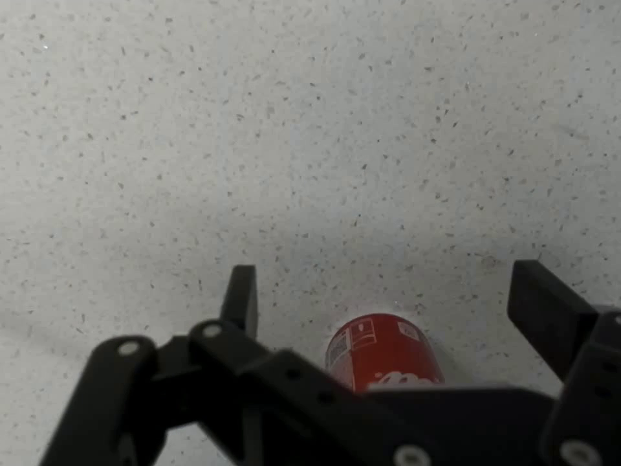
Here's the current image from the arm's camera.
Question: What's the depth to point 329,261 in m? Number only.
Answer: 0.246

Question: How far off is point 165,81 from whoever took this picture in m? Number only.
Answer: 0.222

Question: How far off is the can at pixel 391,353 from whoever took this picture in m? Number only.
Answer: 0.213

Question: From where the camera stands, is point 193,369 or point 484,72 closer?
Answer: point 193,369

Question: what is distance of point 142,210 to the camera
Use m. Number only.
Answer: 0.241

Question: How far does the camera sit from point 551,182 in m? Number only.
Answer: 0.231

Question: Check: point 576,243 nearer than 0.4m to camera? Yes or no?
Answer: yes

